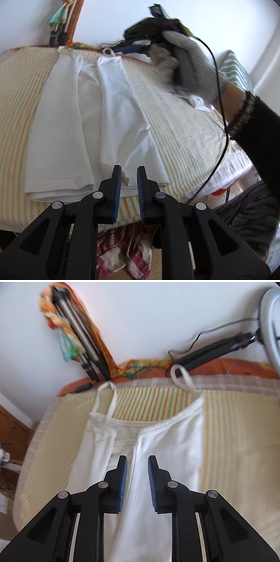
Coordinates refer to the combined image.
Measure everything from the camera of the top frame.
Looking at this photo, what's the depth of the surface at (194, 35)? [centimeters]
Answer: about 53.4 centimeters
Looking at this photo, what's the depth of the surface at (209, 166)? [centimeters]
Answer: about 28.8 centimeters
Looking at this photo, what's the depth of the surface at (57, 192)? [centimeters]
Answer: about 12.2 centimeters
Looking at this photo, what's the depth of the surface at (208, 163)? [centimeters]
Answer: about 29.2 centimeters
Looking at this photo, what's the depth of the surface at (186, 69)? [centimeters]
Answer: about 17.6 centimeters
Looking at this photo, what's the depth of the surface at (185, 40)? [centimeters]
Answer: about 16.6 centimeters
